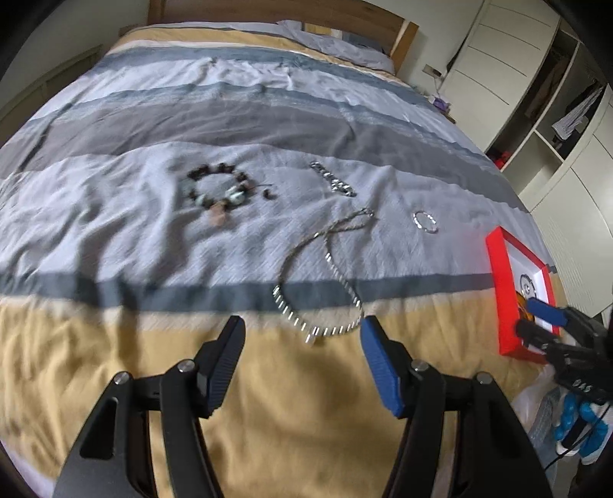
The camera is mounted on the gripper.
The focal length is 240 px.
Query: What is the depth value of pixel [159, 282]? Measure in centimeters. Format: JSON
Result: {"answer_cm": 15.1}
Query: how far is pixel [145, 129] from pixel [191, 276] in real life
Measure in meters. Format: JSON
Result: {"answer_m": 0.250}
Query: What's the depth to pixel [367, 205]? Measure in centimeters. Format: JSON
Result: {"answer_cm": 25.6}
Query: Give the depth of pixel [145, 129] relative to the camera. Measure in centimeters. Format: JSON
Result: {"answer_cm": 23.7}
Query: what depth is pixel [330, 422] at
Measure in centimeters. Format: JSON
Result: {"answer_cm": 12.8}
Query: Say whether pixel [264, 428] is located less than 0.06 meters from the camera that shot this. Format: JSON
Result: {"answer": false}
